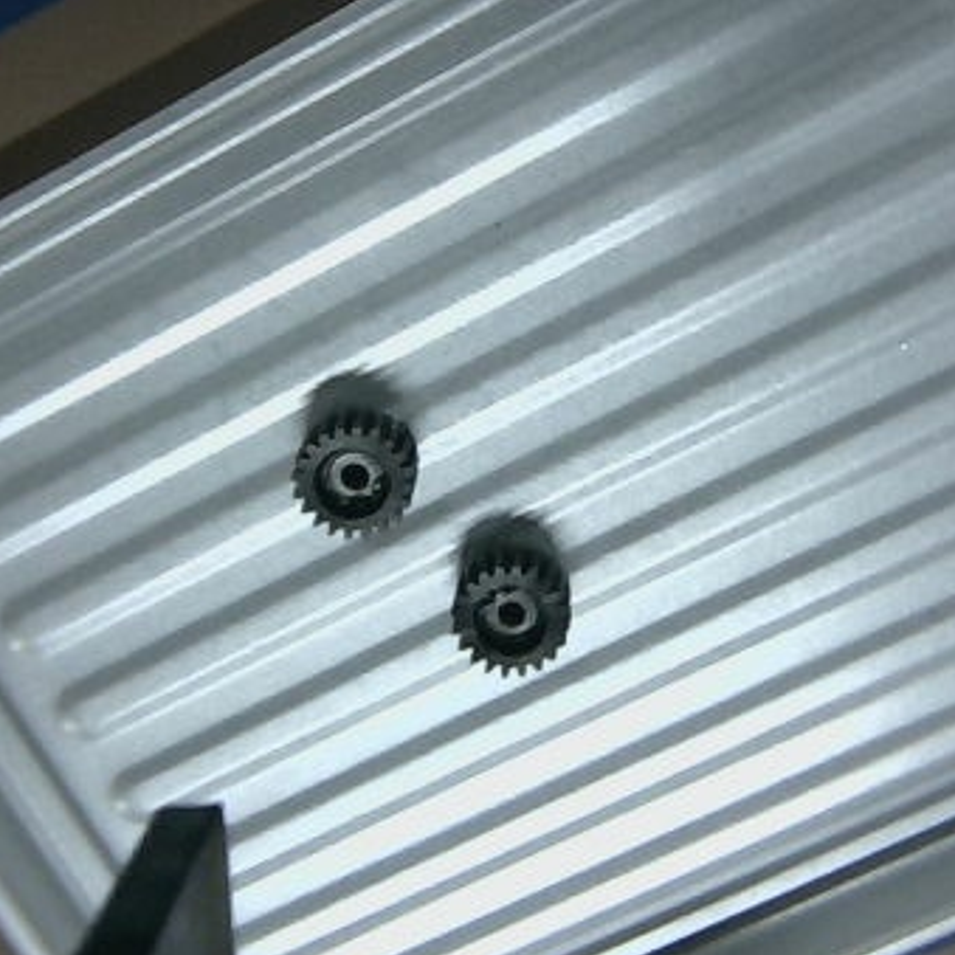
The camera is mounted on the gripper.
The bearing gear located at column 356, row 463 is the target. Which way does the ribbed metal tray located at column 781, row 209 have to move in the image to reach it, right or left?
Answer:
left
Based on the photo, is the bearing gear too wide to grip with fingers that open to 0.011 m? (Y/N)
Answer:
Y
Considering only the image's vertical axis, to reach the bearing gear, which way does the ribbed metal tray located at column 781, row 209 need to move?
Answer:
down
